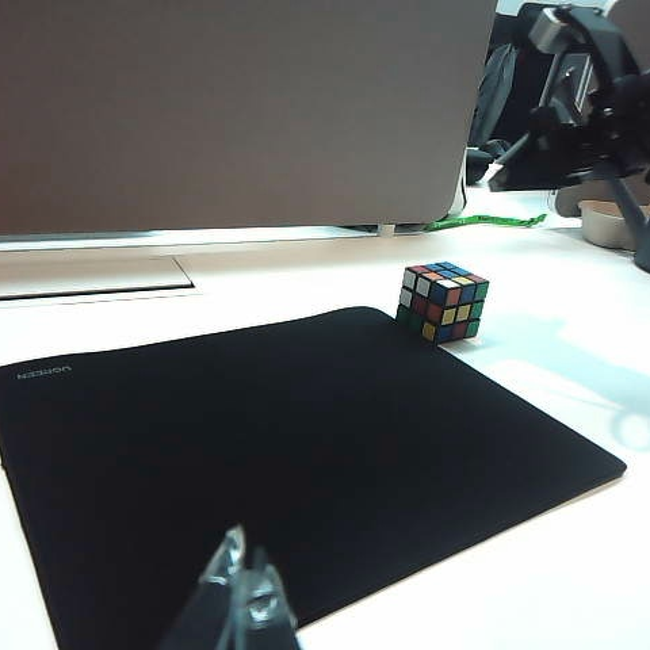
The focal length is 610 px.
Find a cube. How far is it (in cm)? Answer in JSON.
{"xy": [442, 298], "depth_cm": 54.6}
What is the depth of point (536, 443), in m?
0.431
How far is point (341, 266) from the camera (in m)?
0.737
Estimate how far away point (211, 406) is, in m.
0.431
